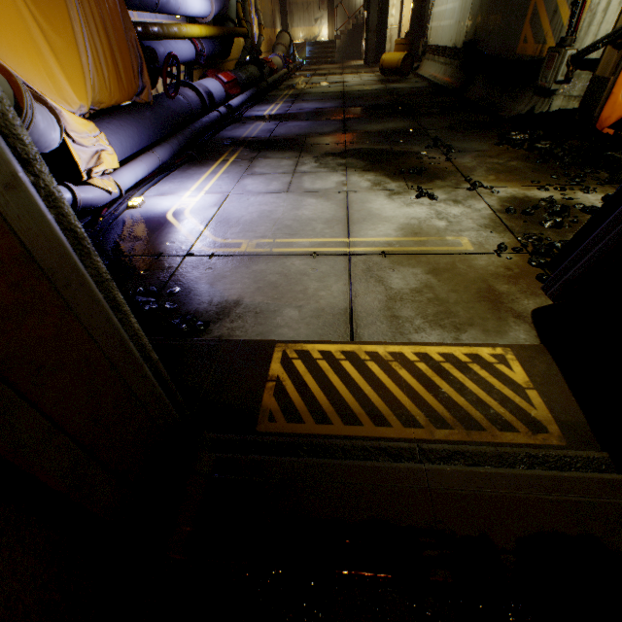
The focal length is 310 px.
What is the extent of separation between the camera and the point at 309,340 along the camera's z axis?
1.97 metres

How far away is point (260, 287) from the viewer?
2453mm

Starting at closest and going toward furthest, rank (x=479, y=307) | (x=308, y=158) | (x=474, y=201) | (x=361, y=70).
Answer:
(x=479, y=307) < (x=474, y=201) < (x=308, y=158) < (x=361, y=70)

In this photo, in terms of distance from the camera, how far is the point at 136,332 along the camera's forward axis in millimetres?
982

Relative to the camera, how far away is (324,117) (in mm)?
7449

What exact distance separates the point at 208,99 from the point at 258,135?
7.23 feet

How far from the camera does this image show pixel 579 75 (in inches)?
201

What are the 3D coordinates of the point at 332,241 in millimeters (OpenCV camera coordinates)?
(206, -656, 2936)

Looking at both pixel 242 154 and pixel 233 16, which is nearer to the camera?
pixel 242 154

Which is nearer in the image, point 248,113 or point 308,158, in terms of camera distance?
point 308,158

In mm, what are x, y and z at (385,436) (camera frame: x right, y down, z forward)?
(342, 579, 1430)

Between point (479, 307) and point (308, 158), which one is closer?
point (479, 307)

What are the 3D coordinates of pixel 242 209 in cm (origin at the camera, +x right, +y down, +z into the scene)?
(-80, -118, 361)

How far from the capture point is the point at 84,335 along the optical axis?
72 cm

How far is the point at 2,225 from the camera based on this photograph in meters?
0.54

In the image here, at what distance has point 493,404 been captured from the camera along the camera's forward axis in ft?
5.01

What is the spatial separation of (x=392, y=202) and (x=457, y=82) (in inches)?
369

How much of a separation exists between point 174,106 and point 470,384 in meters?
7.01

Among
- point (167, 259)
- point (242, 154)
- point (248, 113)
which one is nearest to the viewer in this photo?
point (167, 259)

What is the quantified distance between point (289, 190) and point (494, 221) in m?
2.36

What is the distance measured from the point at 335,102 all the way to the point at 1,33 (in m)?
7.91

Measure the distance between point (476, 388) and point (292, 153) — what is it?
492 cm

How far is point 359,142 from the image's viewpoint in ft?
18.2
